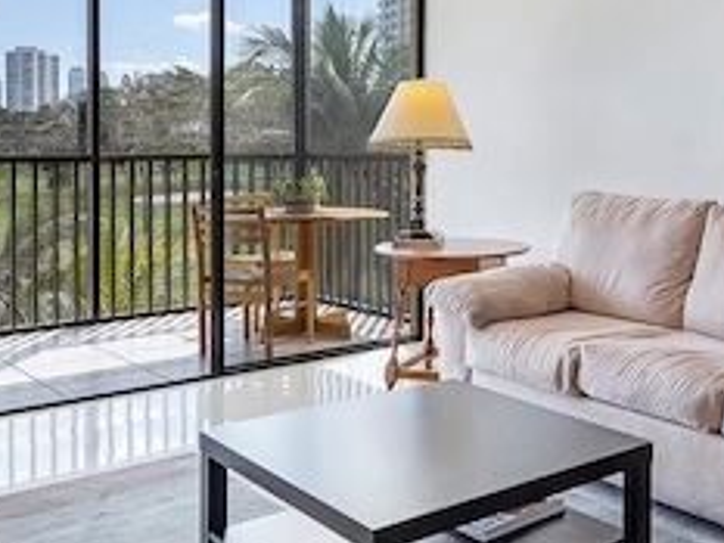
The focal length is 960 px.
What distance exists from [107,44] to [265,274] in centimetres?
175

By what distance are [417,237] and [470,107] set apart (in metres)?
1.04

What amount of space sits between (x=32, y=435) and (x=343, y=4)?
302 centimetres

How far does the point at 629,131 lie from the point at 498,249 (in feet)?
2.64

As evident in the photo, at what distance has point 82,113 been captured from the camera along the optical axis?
5869 millimetres

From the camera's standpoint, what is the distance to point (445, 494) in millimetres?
2067

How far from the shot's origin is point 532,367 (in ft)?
10.8

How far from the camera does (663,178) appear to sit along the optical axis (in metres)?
4.03

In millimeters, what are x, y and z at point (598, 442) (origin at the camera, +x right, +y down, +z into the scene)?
(577, 409, 2332)

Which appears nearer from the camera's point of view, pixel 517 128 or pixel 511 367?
pixel 511 367

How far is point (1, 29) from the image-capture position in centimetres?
551

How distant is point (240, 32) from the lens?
539 centimetres

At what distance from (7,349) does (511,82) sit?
308cm

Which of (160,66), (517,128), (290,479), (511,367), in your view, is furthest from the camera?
(160,66)

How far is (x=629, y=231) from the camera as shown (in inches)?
148

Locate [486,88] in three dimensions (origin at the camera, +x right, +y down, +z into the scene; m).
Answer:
(0.67, -0.99, 5.03)

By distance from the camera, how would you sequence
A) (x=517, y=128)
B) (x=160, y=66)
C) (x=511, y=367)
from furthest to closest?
(x=160, y=66) > (x=517, y=128) > (x=511, y=367)

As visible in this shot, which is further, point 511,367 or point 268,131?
point 268,131

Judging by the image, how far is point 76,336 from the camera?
19.4ft

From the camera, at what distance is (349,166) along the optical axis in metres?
6.18

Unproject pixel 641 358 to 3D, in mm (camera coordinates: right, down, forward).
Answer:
(876, 270, 2949)

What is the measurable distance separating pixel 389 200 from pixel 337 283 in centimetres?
73

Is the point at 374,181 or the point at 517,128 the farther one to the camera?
the point at 374,181
